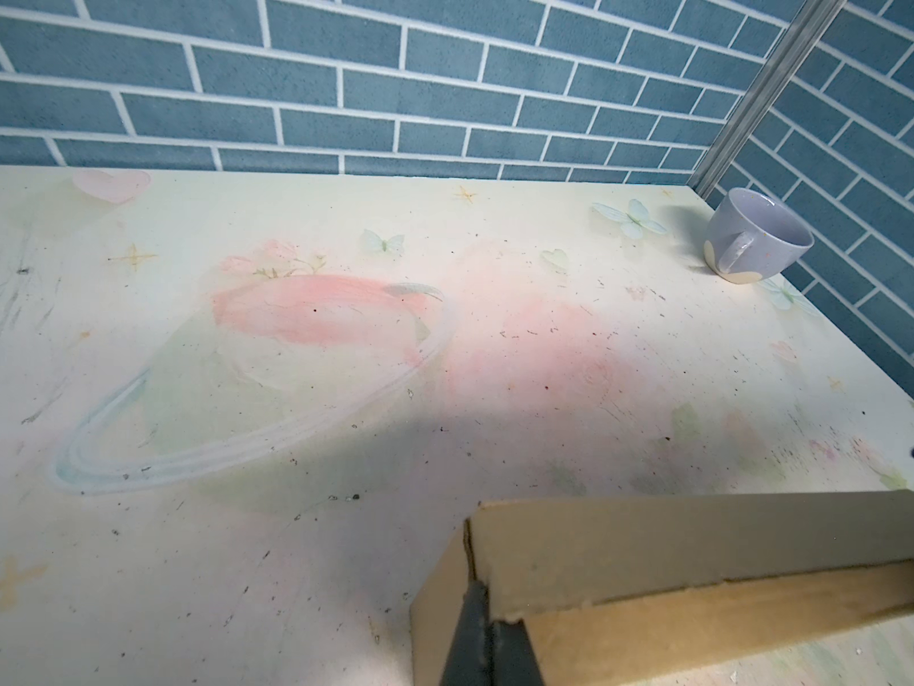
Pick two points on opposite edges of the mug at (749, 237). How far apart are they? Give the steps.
Actual size ≈ 10.7 cm
Edges: (716, 210), (784, 267)
Size in the image = √((784 - 716)² + (267 - 210)²) = 89 px
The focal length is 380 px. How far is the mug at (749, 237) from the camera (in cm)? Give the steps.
Depth = focal length · actual size / size in the image = 380 · 10.7 / 89 = 45.7 cm
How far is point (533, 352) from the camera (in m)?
0.358
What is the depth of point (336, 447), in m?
0.259
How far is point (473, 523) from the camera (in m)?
0.110
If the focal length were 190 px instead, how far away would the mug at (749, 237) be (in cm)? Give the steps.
Depth = focal length · actual size / size in the image = 190 · 10.7 / 89 = 22.8 cm
